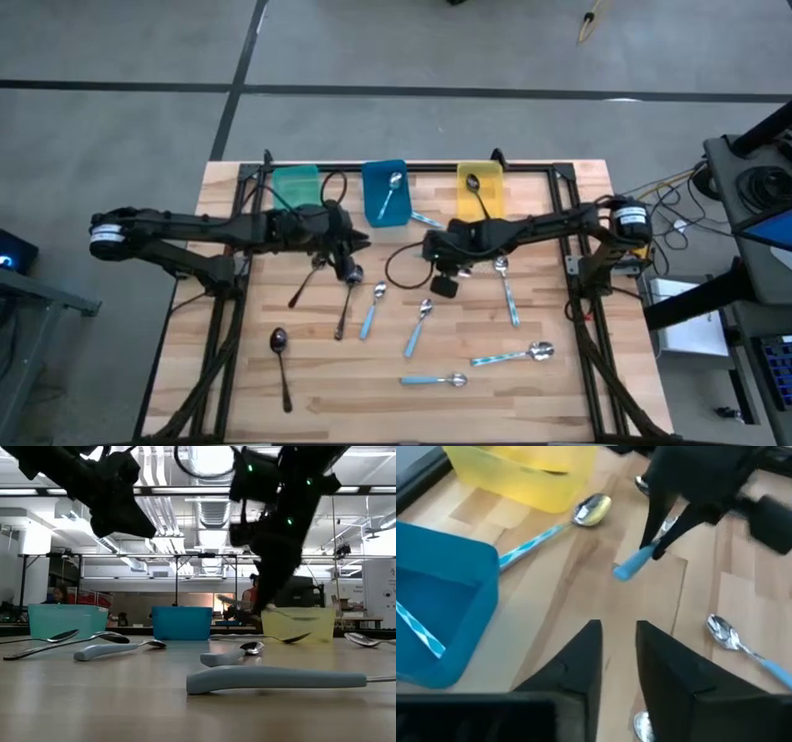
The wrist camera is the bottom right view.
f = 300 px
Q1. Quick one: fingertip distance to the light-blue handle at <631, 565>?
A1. 16.4cm.

